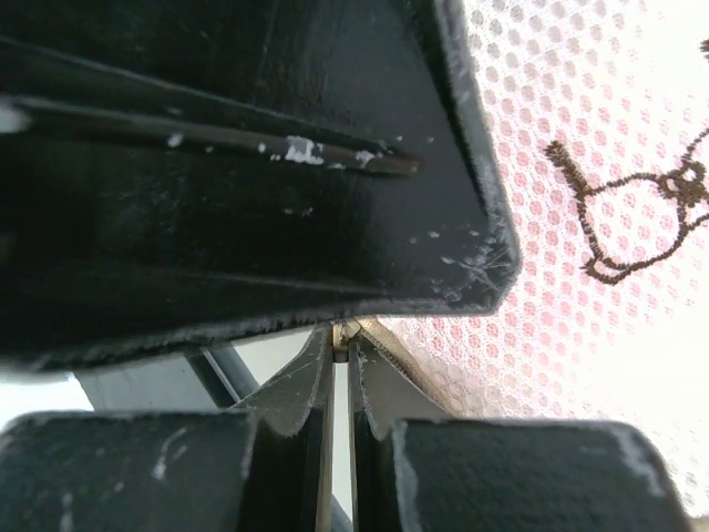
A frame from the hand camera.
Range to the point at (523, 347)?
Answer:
11.0 cm
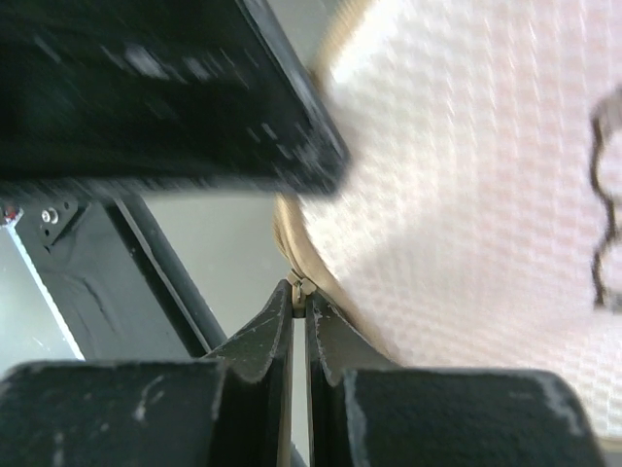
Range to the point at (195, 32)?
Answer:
6.2 cm
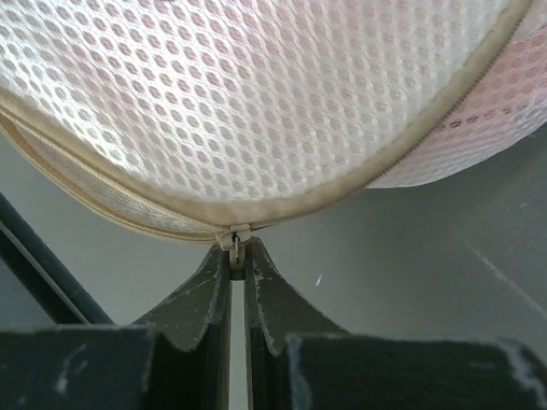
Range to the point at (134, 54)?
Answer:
10.4 cm
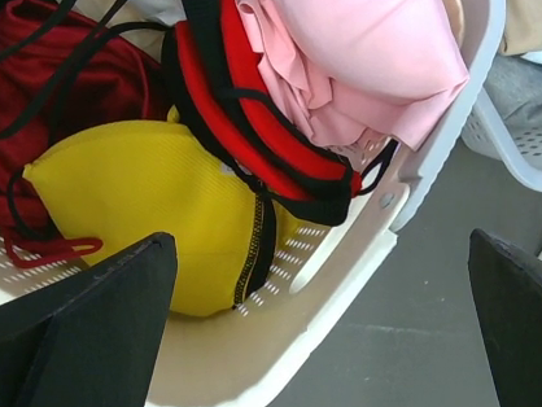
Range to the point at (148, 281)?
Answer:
13.2 cm
